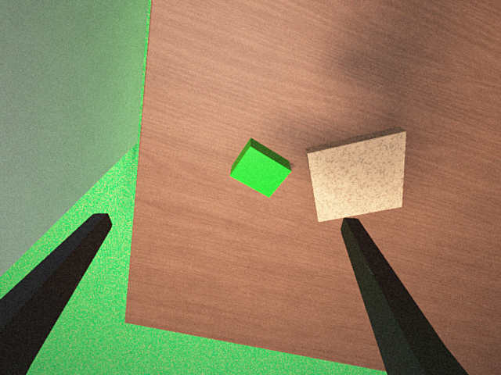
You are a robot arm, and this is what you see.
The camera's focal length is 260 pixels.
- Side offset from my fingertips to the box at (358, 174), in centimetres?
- Estimate: 16.0 cm right.
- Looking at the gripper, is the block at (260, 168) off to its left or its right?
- Right, as far as I can tell.
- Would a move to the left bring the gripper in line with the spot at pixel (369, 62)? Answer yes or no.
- No
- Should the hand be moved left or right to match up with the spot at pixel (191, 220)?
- For the spot at pixel (191, 220), it's left.
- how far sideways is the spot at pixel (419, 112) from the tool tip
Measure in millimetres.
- For the spot at pixel (419, 112): 227 mm right.
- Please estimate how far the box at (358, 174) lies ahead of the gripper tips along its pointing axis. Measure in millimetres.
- Approximately 245 mm.
